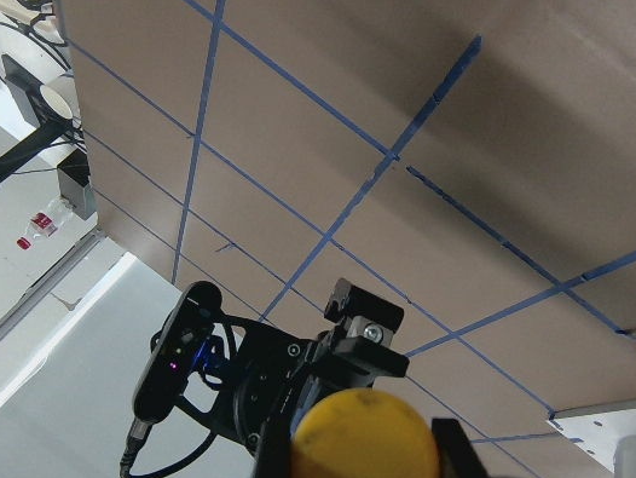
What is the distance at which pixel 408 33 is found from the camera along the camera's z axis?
494 mm

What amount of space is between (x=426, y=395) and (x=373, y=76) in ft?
2.316

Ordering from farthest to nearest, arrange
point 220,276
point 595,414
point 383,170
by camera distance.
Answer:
point 220,276 → point 595,414 → point 383,170

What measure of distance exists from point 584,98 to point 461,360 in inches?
21.08

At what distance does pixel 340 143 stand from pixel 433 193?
12.2 centimetres

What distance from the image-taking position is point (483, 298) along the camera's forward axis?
0.727 meters

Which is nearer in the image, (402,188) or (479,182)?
(479,182)

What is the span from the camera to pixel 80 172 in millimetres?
1416

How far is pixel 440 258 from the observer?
28.14 inches

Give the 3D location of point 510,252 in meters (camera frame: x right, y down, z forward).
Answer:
(0.216, 0.015, 0.630)

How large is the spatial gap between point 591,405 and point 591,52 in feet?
1.774

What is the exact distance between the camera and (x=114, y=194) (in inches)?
47.83

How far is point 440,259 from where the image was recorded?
71.7cm

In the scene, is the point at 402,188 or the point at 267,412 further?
the point at 402,188

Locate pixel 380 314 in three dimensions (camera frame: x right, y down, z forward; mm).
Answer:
(29, 35, 258)

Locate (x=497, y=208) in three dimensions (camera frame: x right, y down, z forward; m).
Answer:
(0.189, -0.032, 0.592)

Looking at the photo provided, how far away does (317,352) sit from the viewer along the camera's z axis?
264 mm

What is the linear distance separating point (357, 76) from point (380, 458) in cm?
48.0

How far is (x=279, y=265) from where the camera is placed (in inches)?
39.60

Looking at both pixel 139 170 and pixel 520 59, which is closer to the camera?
pixel 520 59

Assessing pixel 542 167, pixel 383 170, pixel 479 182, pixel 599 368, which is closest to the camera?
pixel 542 167

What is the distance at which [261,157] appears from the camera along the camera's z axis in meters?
0.776

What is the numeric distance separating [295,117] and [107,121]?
0.453 meters
